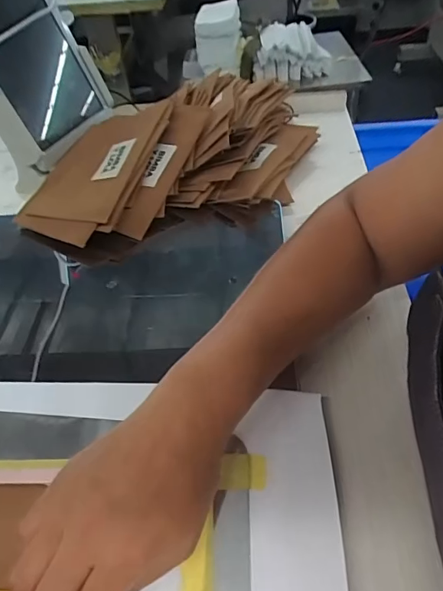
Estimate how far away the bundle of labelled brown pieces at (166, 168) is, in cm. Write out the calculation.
Edges: (17, 224), (318, 130)
Actual size ≈ 38.3 cm
Size in the image = √((318 - 17)² + (224 - 130)²) = 315 px
Focal length ≈ 460 px
Depth = focal length × actual size / size in the image = 460 × 38.3 / 315 = 55.9 cm
